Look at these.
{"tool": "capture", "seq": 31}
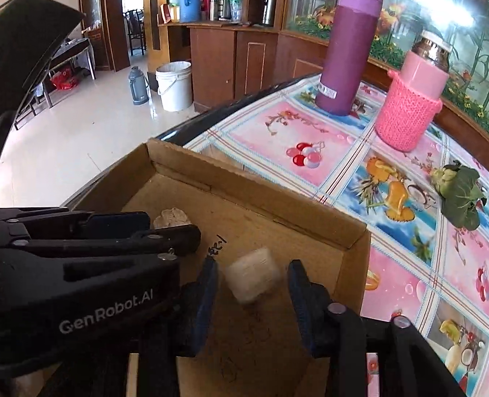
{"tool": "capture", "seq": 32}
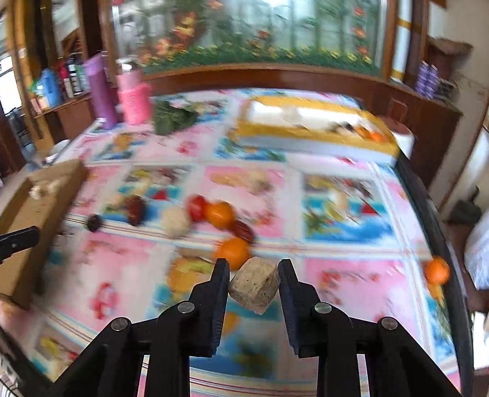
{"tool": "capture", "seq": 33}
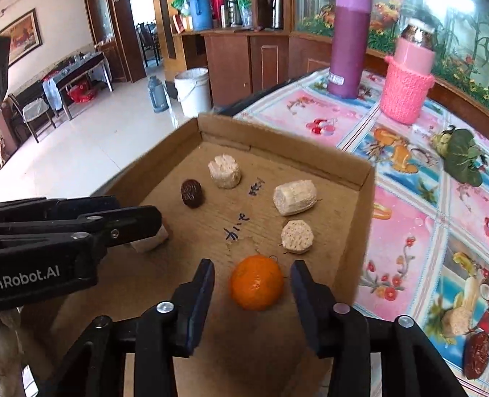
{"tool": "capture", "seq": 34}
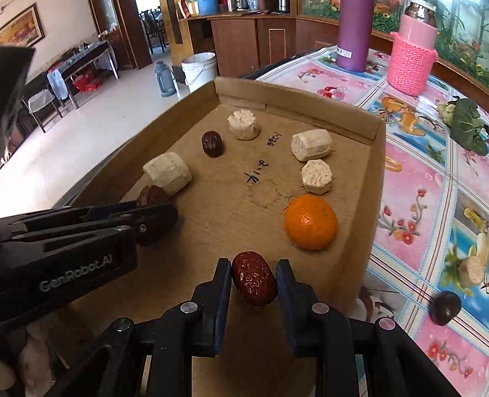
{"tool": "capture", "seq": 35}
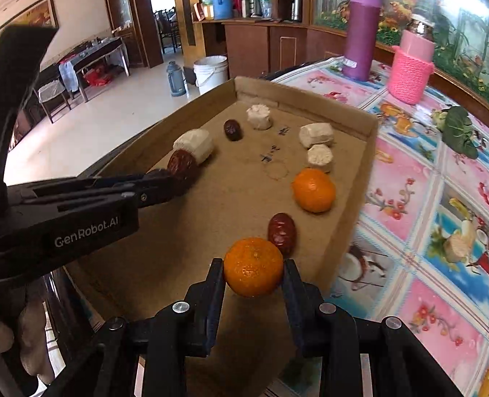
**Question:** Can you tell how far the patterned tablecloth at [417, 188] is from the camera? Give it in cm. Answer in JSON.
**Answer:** {"result_cm": 19.3}

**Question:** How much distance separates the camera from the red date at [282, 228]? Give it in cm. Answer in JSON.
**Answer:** {"result_cm": 15.0}

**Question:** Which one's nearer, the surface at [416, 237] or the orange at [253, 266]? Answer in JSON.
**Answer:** {"result": "orange at [253, 266]"}

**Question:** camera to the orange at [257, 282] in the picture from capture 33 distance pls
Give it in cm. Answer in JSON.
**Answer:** {"result_cm": 11.5}

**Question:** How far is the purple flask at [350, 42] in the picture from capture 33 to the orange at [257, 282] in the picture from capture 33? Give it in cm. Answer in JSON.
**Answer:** {"result_cm": 38.6}

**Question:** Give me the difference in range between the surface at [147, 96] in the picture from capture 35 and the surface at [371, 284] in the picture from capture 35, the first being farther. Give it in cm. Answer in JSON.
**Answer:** {"result_cm": 201.4}

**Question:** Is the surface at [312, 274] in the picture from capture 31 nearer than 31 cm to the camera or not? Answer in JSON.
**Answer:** {"result": true}

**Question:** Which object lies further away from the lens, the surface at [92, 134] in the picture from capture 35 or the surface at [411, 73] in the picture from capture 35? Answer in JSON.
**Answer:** {"result": "surface at [92, 134] in the picture from capture 35"}

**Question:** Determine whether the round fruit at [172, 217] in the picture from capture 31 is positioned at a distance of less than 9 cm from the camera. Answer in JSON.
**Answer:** {"result": false}

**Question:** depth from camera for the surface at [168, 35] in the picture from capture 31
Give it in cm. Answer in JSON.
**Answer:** {"result_cm": 142.3}

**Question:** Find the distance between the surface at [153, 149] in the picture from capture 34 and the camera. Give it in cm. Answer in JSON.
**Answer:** {"result_cm": 21.3}

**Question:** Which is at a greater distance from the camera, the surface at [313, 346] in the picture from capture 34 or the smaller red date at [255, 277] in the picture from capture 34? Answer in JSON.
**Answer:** {"result": "smaller red date at [255, 277] in the picture from capture 34"}

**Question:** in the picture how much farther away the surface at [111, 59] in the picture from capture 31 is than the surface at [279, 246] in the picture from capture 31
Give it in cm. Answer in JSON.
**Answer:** {"result_cm": 231.0}

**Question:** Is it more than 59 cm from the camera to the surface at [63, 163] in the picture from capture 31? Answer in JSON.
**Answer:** {"result": true}

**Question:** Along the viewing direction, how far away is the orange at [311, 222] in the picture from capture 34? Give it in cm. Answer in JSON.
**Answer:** {"result_cm": 12.8}

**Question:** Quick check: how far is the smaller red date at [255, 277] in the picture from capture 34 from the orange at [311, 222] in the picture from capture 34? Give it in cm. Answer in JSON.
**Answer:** {"result_cm": 4.7}

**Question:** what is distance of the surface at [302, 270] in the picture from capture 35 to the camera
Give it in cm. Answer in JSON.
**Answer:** {"result_cm": 15.0}

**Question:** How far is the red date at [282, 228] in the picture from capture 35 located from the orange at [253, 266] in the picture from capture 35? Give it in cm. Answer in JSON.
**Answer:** {"result_cm": 5.2}

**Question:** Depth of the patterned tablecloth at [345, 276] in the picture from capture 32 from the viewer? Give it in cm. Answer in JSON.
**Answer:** {"result_cm": 20.5}

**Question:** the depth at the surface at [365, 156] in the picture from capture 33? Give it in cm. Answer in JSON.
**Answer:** {"result_cm": 24.1}

